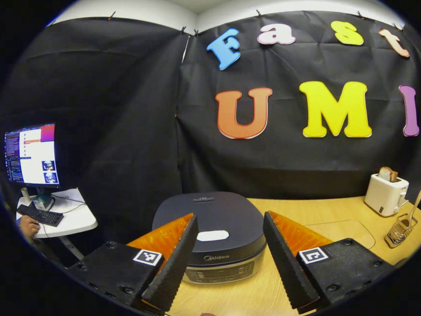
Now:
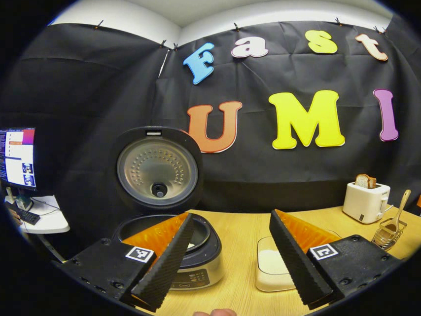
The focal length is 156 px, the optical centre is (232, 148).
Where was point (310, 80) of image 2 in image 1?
[339, 70]
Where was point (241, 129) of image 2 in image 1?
[272, 116]
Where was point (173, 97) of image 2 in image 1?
[199, 83]
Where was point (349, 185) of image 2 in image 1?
[373, 176]
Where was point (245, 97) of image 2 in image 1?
[275, 84]
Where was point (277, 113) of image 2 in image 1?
[308, 102]
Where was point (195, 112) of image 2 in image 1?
[223, 98]
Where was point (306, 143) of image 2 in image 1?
[335, 133]
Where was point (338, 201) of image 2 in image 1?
[362, 192]
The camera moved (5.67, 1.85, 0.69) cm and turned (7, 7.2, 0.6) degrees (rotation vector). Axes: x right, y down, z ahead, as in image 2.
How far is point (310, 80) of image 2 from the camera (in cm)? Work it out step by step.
In image 1: (339, 70)
Lens distortion: too large to triangulate
Estimated depth ≈ 63.8 cm
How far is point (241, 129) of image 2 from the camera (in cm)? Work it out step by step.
In image 1: (272, 116)
Lens distortion: too large to triangulate
Estimated depth ≈ 76.7 cm
